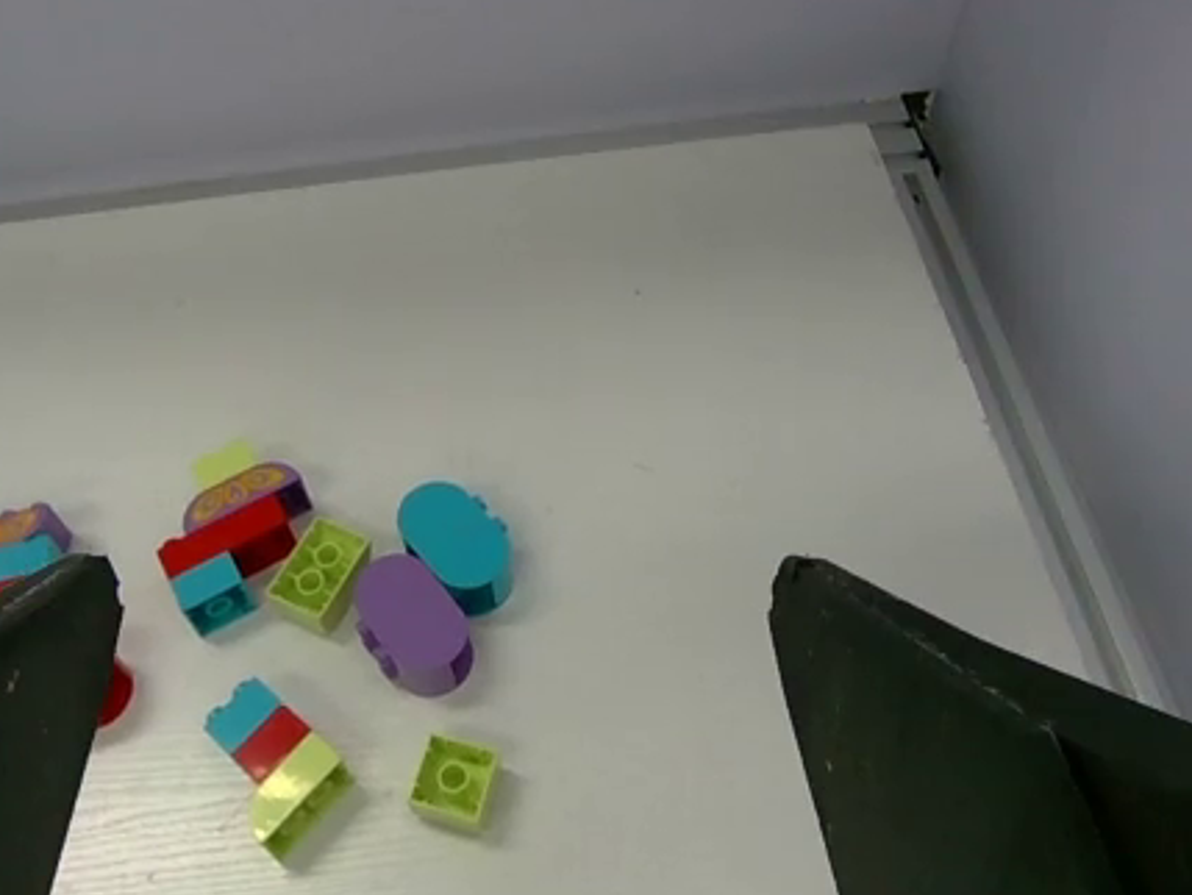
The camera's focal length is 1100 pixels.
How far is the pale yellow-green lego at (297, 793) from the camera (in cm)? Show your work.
Real size ≈ 4.6 cm
Endpoints: (256, 839), (335, 752)
Size in pixels = sqrt((335 - 256)^2 + (839 - 752)^2) = 118 px
Distance from the camera = focal length * real size / size in pixels = 1100 * 4.6 / 118 = 42.9 cm
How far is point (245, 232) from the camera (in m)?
0.695
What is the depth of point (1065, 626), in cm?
48.7
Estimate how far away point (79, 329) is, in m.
0.665
